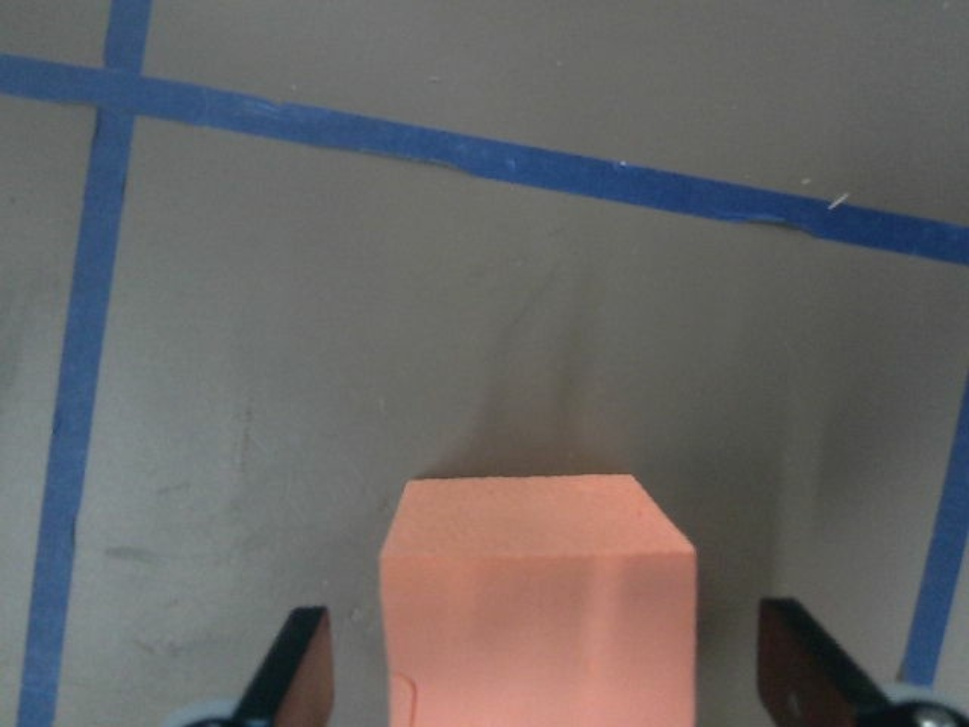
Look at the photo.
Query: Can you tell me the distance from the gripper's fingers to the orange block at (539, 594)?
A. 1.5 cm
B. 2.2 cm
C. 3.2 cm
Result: C
